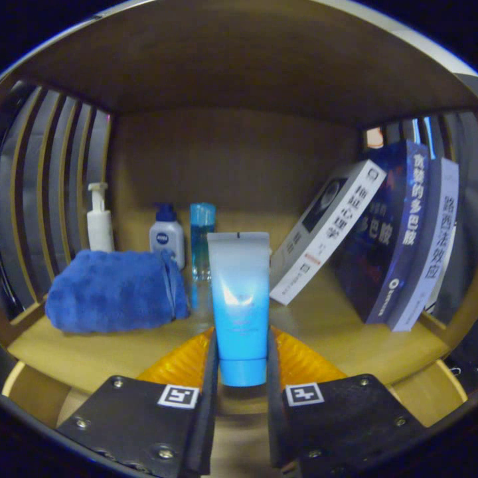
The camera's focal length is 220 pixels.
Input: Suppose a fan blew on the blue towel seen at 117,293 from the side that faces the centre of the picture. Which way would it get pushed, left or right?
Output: left
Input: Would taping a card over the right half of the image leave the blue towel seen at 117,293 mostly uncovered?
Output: yes
